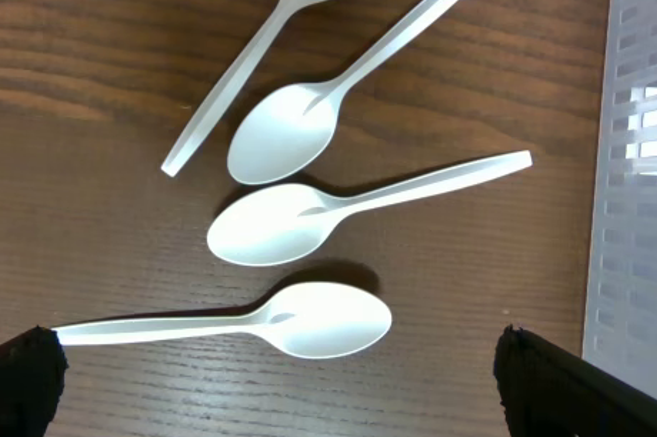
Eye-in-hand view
[request] Is the large spoon at x=320, y=320 within a radius of 50 millimetres around the gripper fingertips? (Y/N)
[reply] N
